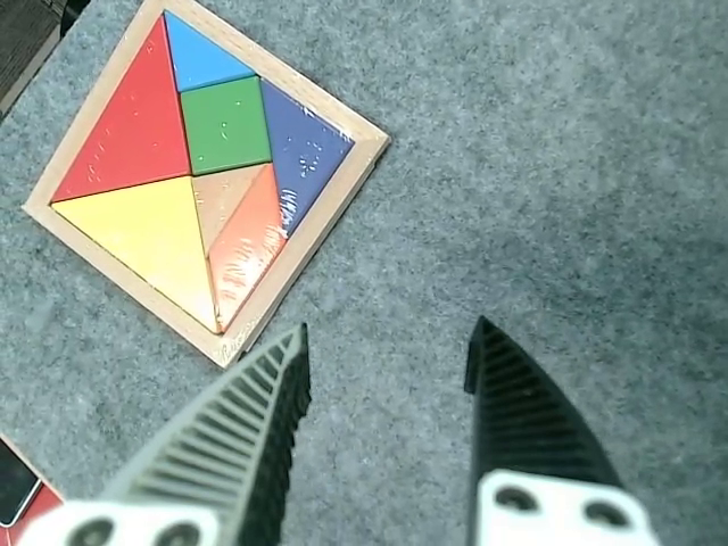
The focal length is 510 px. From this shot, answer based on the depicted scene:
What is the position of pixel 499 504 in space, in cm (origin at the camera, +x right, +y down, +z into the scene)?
(2.0, 3.3, 7.5)

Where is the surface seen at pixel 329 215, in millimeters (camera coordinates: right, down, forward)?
(-14, -24, 208)

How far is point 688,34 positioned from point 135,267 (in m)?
0.24

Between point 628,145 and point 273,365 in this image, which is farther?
point 628,145

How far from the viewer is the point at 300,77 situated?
0.21 metres

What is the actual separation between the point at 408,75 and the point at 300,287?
0.318 feet

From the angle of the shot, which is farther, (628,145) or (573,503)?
(628,145)

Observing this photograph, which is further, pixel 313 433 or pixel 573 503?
pixel 313 433

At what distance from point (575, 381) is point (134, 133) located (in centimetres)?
20.7

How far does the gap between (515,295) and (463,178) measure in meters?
0.05

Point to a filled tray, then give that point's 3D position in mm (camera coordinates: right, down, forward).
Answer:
(364,143), at (1, -52, 203)

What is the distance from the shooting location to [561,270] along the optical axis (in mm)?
202

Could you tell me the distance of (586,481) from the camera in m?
0.08

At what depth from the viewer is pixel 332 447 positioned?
0.22m

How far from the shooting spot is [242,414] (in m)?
0.10

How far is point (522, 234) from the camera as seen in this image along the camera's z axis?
0.20 metres

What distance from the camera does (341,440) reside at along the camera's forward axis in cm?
21.9

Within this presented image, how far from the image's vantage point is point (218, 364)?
220 mm
